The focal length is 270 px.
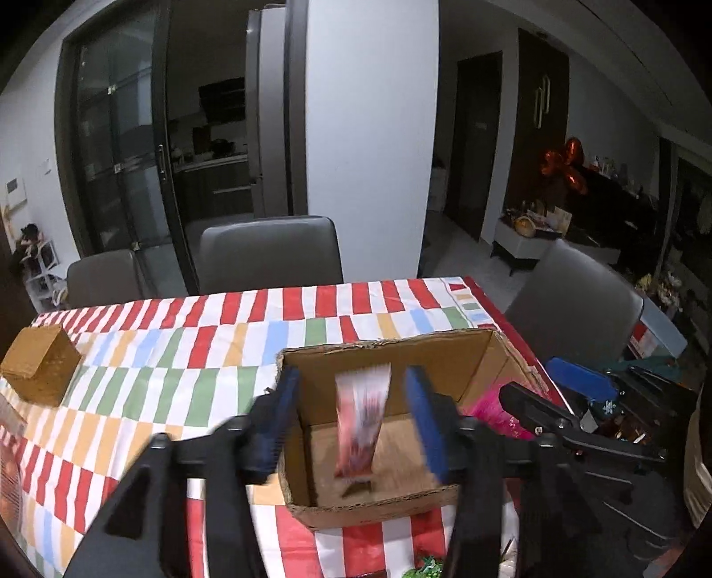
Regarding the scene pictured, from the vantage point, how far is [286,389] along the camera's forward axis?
0.111 m

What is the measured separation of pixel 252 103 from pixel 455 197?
266.5 centimetres

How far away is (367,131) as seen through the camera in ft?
3.407

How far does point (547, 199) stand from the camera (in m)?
1.974

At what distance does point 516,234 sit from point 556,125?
3.984ft

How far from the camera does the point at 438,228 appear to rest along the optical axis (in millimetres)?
2869

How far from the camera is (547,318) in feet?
2.123

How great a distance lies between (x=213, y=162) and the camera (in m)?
2.538

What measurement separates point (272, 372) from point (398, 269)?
1.200m

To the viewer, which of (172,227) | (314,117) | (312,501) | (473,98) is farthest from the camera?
(473,98)

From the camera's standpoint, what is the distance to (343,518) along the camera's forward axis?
6.49 inches

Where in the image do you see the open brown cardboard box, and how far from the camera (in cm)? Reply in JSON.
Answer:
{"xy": [445, 356], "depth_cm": 28.0}

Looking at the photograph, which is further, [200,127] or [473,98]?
[200,127]

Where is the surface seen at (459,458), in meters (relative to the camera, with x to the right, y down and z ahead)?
(0.034, 0.050, 0.073)

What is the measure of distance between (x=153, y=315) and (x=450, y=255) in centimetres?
232.2

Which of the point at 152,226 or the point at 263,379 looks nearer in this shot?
the point at 263,379

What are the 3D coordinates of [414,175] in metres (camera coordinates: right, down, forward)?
(0.297, -0.608, 1.190)

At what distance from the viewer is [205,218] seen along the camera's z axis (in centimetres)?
298.9
